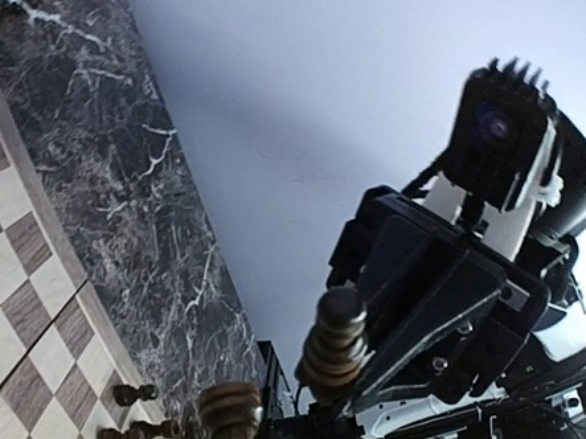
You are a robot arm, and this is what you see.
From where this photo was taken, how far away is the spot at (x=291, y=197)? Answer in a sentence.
Seen from the camera, the spot at (x=291, y=197) lies at a depth of 73 centimeters.
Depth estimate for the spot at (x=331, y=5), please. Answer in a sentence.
As far as I can tell, the spot at (x=331, y=5) is 64 centimeters from the camera.
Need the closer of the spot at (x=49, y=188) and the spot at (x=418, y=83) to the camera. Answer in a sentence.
When the spot at (x=49, y=188) and the spot at (x=418, y=83) are compared by distance to the camera, the closer is the spot at (x=49, y=188).
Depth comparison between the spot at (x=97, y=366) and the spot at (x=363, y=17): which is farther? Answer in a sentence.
Comparing the spot at (x=97, y=366) with the spot at (x=363, y=17), the object at greater depth is the spot at (x=363, y=17).
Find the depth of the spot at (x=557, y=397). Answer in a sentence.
Relative to the camera, the spot at (x=557, y=397) sits at a depth of 81 centimeters.
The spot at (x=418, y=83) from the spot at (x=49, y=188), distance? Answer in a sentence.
The distance of the spot at (x=418, y=83) from the spot at (x=49, y=188) is about 56 centimeters.
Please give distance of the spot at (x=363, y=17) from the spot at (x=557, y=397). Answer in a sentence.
The spot at (x=363, y=17) and the spot at (x=557, y=397) are 84 centimeters apart.
